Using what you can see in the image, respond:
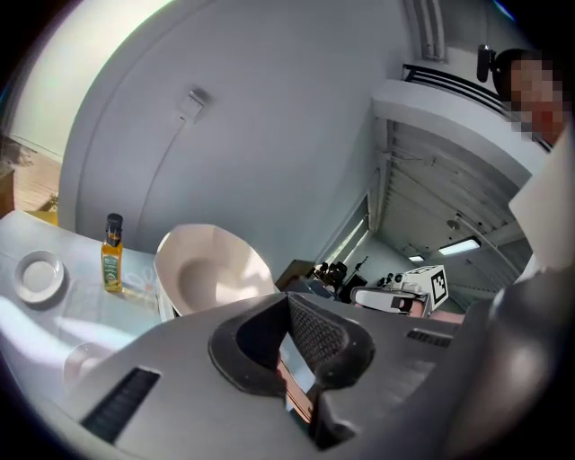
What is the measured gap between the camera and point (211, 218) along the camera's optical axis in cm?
60.7

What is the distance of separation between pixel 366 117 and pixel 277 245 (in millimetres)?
1418

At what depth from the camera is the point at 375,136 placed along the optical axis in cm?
121.6

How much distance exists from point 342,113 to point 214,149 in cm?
89.2

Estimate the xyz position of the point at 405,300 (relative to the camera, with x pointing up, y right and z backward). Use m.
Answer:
(-0.108, 0.177, -0.152)

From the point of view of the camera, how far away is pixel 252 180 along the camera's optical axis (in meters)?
0.645

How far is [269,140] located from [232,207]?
379mm

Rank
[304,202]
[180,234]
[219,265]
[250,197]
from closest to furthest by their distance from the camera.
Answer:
[180,234] < [219,265] < [250,197] < [304,202]

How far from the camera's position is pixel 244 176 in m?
0.610

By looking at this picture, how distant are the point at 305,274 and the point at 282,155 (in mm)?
1648

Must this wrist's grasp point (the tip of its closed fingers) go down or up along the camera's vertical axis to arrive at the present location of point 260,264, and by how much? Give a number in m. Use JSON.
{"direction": "down", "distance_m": 0.061}

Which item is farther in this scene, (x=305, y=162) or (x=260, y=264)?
(x=305, y=162)

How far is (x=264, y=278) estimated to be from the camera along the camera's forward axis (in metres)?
0.400

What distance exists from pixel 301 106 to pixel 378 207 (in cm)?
333.8

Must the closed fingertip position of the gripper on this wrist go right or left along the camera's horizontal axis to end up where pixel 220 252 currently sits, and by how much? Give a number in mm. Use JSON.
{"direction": "left", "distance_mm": 217}

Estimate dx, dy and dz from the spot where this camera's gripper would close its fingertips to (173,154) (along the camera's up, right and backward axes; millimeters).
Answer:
(323, -418, -256)

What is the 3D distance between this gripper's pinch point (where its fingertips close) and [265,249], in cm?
92.9

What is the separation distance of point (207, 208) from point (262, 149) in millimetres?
383

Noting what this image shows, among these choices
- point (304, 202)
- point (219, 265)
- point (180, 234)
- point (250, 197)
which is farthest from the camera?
point (304, 202)

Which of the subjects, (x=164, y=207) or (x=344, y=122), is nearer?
(x=164, y=207)

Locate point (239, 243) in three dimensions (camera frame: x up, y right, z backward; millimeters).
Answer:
(-46, -156, -422)

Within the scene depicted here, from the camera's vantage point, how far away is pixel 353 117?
83.1 cm

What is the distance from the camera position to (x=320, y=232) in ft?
5.013

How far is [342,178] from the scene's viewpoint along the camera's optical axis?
4.030 ft

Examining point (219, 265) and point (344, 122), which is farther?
point (344, 122)

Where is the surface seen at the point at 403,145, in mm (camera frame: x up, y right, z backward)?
(1088, 1518, -1285)

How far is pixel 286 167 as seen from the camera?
0.737m
